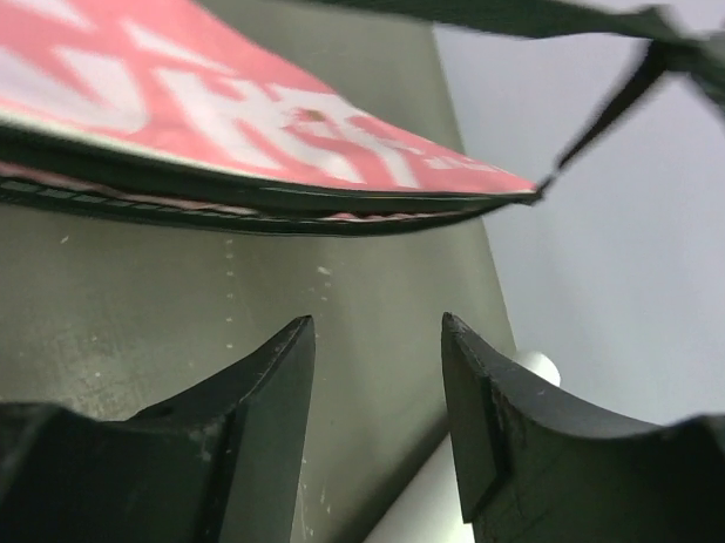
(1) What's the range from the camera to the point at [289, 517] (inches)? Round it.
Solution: 4 in
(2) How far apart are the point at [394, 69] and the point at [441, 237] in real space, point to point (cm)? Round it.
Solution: 19 cm
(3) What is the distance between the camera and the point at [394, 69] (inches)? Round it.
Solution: 19 in
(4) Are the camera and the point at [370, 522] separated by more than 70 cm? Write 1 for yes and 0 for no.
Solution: 0
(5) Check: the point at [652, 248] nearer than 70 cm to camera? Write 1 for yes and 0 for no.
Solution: 1
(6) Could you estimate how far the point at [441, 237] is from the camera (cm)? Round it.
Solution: 51 cm
